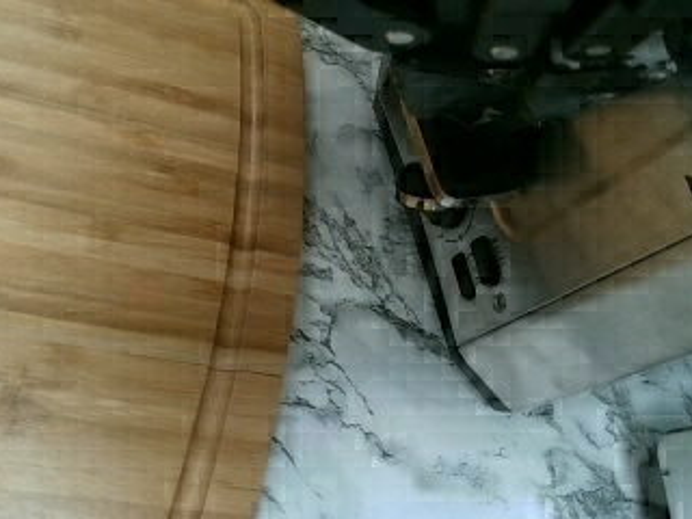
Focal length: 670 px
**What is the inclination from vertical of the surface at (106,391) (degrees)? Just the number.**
89

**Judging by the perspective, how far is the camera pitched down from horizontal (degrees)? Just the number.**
64

